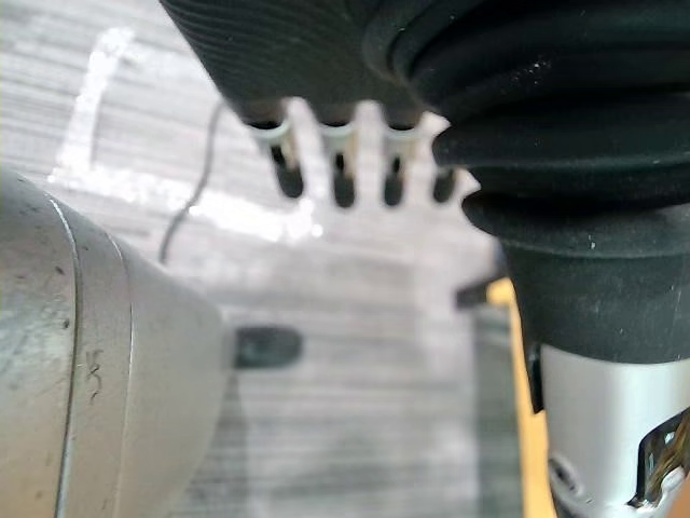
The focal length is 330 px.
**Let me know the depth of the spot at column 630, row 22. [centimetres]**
About 5.9 centimetres

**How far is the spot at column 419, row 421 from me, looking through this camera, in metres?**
About 0.562 metres

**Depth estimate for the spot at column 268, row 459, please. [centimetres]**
About 47.7 centimetres

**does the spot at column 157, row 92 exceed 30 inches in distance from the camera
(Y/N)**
N

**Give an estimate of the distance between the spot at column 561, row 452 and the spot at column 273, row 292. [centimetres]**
About 47.8 centimetres

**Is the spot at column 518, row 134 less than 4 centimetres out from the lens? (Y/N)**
N

